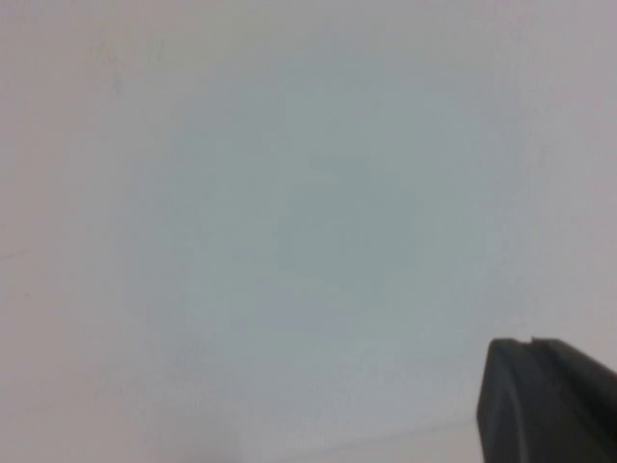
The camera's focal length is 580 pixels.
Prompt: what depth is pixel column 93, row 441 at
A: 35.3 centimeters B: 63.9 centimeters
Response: B

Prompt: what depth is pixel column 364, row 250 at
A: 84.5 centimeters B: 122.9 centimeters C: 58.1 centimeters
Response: C

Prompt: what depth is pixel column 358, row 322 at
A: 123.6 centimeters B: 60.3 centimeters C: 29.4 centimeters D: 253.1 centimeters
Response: B

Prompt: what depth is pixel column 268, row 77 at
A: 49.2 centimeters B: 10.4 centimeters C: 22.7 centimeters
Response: A

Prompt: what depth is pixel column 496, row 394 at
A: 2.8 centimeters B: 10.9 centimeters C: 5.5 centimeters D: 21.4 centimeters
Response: B

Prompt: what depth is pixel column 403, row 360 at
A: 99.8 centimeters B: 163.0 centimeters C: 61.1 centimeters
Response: C

